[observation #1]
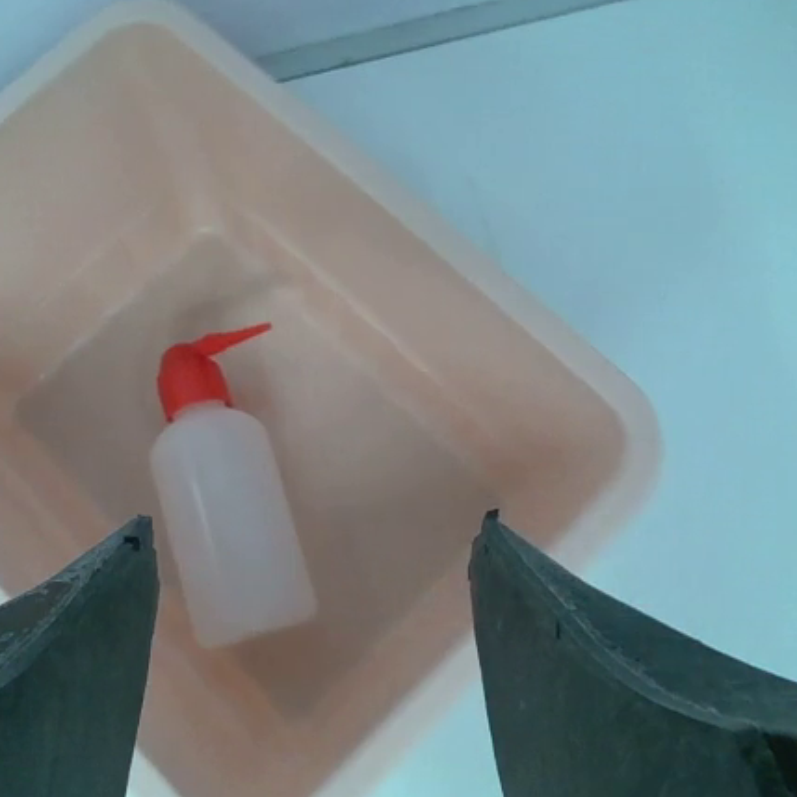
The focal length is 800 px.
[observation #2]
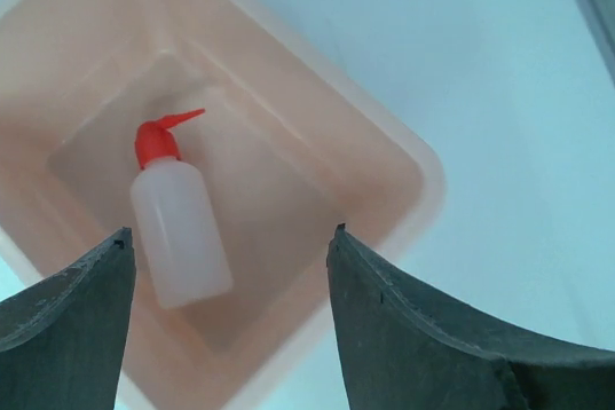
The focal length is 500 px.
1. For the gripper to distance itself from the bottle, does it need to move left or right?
right
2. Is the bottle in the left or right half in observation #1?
left
